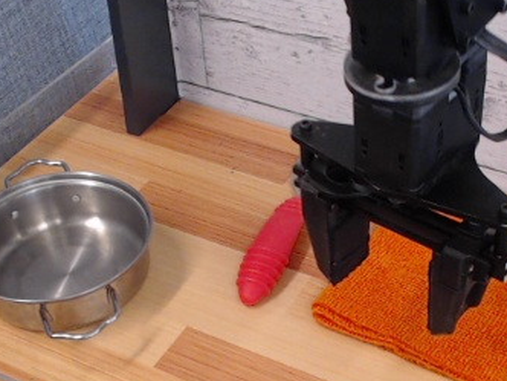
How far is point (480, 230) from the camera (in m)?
0.34
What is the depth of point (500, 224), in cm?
32.4
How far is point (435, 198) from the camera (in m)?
0.34
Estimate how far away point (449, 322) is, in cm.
36.2
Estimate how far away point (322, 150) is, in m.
0.36
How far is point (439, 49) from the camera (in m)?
0.31
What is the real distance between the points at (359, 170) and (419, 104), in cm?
4.4
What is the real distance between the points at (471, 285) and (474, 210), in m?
0.03
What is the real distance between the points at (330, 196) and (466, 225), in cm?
5.9
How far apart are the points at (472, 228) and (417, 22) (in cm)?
8.2
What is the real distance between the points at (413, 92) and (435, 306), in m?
0.09
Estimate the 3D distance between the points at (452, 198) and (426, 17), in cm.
7.0
